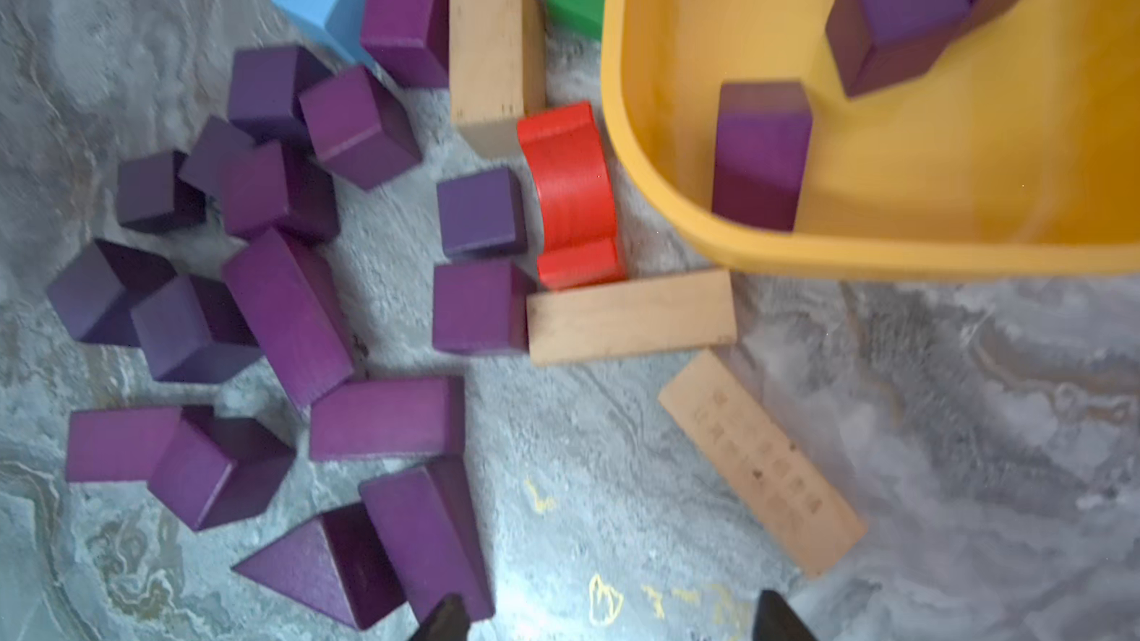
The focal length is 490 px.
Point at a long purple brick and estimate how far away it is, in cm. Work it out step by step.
Pixel: (378, 417)
Opposite edges: (310, 422), (464, 414)
Size in the image = √((464 − 310)² + (422 − 414)²) = 154 px
Physical size ≈ 6.2 cm
Distance = focal length × physical size / size in the image = 490 × 6.2 / 154 = 19.7 cm
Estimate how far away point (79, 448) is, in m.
0.21
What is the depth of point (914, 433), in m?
0.17
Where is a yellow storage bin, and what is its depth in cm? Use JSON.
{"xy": [1091, 140], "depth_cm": 15.7}
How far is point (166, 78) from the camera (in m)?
0.24
